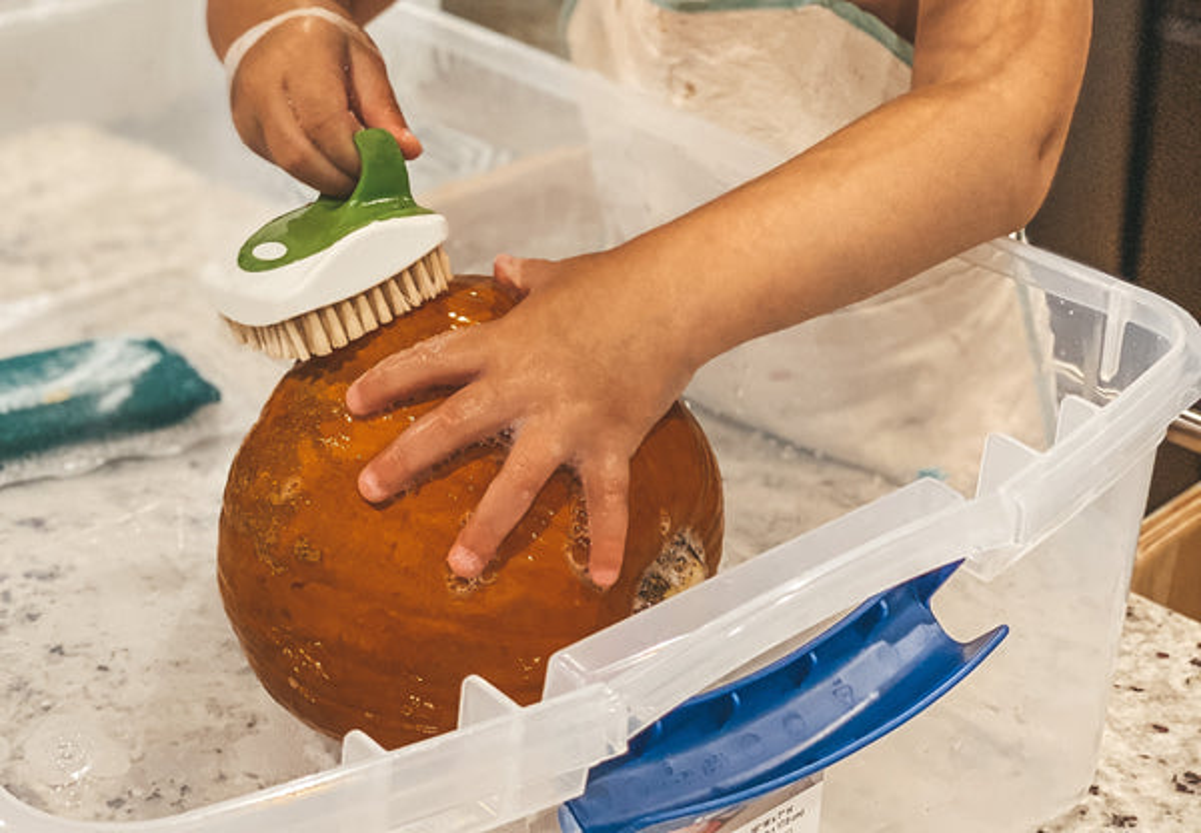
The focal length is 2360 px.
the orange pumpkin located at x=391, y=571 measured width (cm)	19.8
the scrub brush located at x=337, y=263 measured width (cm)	5.6
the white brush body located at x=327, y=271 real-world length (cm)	9.4
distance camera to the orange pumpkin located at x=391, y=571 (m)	0.916
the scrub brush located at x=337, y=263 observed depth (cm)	91.7
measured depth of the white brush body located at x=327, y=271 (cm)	91.5
